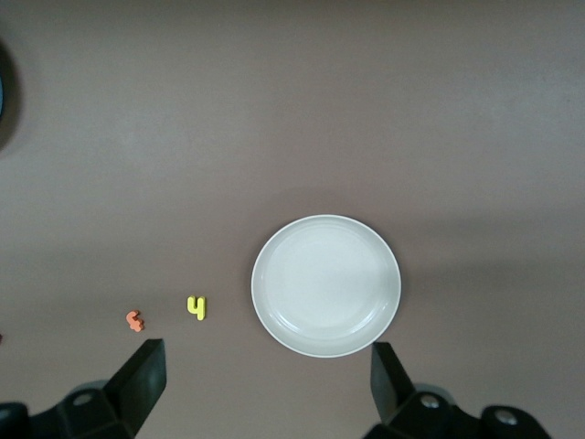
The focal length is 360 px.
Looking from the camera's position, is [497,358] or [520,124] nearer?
[520,124]

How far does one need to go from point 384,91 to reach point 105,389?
17.29 inches

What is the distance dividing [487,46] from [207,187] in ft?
1.310

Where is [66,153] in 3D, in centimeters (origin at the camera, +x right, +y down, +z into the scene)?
(-31.6, -9.4, 48.5)

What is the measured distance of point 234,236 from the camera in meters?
0.491

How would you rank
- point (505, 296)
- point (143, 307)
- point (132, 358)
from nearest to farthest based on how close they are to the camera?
point (132, 358) < point (505, 296) < point (143, 307)

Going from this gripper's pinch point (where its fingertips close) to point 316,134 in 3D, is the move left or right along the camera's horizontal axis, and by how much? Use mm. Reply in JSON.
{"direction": "right", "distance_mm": 39}

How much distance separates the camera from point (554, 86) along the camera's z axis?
17.24 inches

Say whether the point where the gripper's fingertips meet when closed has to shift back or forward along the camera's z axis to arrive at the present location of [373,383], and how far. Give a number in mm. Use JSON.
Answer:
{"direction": "back", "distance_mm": 19}

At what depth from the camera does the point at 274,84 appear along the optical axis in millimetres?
456

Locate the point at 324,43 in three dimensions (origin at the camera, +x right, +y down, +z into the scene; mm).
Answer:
(38, -224, 445)

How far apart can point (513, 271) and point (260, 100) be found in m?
0.409

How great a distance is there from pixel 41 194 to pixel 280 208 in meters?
0.340

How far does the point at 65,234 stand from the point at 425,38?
1.821 ft

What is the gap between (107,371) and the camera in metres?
0.534

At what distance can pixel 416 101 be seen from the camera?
0.450 m

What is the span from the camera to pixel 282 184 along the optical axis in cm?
47.6

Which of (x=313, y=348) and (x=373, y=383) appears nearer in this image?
(x=373, y=383)

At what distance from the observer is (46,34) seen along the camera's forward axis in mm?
461

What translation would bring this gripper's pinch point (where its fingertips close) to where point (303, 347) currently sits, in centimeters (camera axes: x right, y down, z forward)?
(2.4, 11.6, 32.7)

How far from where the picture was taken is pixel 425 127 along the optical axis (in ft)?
1.490

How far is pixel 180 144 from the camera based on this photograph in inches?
18.67

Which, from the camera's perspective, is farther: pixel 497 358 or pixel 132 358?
pixel 497 358

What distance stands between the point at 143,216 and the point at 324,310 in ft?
0.937

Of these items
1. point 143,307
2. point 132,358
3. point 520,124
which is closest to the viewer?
point 132,358

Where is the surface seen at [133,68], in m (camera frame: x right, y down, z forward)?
(-0.212, -0.201, 0.462)

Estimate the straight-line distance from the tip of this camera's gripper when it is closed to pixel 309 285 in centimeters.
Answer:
33.0
